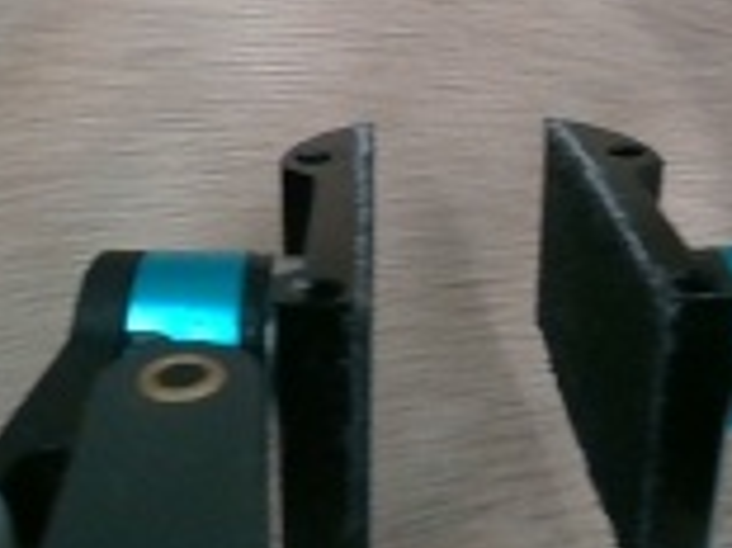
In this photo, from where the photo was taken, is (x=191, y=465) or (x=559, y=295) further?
(x=559, y=295)

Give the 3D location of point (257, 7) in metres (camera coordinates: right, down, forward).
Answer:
(-0.018, -0.044, 0.164)

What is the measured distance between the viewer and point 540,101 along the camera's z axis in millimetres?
160

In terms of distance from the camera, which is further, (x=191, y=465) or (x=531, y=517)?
(x=531, y=517)

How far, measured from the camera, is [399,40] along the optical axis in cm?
16.3

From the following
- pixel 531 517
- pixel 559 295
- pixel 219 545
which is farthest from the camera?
pixel 531 517

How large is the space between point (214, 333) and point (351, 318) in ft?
0.034

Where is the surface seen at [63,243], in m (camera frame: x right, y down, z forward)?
(-0.044, -0.005, 0.149)

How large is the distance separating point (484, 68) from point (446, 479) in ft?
0.214

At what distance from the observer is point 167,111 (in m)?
0.159

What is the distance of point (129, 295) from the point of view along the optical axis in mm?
79

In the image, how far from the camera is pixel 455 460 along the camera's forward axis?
0.137 metres

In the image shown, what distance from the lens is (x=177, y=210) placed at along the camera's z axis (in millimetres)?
152

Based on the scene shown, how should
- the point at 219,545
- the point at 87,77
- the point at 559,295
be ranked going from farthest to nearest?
the point at 87,77
the point at 559,295
the point at 219,545

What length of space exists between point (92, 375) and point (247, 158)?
3.32 inches

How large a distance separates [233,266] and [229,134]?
0.262ft

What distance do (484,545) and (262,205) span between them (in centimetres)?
5.7

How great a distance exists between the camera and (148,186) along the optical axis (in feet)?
0.503

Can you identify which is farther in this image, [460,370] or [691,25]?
[691,25]

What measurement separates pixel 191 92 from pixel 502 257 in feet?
0.180

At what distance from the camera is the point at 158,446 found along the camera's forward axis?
0.063 metres

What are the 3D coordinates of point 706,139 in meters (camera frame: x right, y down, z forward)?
(0.053, -0.021, 0.159)

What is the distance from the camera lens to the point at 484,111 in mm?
160
